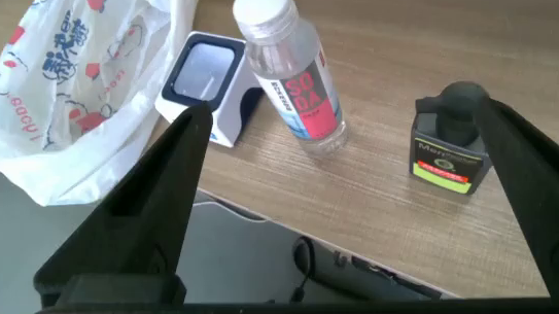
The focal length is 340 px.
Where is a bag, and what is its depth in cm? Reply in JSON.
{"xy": [93, 49], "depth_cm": 51.3}
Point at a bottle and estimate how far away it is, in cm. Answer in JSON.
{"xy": [285, 56], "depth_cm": 23.0}
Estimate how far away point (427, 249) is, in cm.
30.7
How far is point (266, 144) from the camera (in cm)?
39.9
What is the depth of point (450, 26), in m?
0.43
